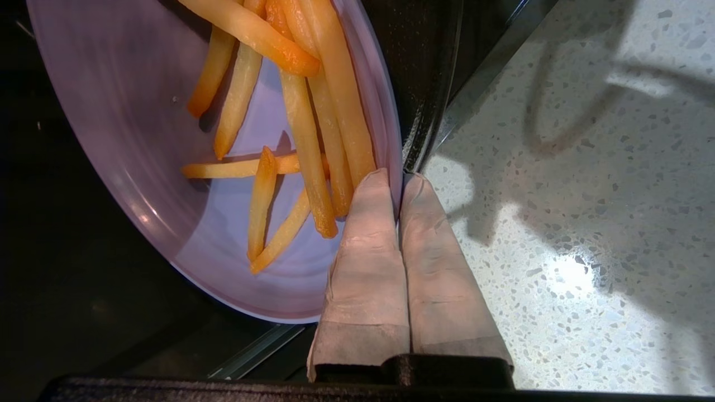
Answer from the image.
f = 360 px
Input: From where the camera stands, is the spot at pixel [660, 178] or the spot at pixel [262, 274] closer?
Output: The spot at pixel [660, 178].
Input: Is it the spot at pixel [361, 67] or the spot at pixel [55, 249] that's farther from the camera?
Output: The spot at pixel [55, 249].
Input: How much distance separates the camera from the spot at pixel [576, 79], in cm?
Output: 15.0 cm.
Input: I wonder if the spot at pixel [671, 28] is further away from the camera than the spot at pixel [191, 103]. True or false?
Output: False.
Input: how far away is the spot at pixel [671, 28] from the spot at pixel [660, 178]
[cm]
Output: 5.6 cm.
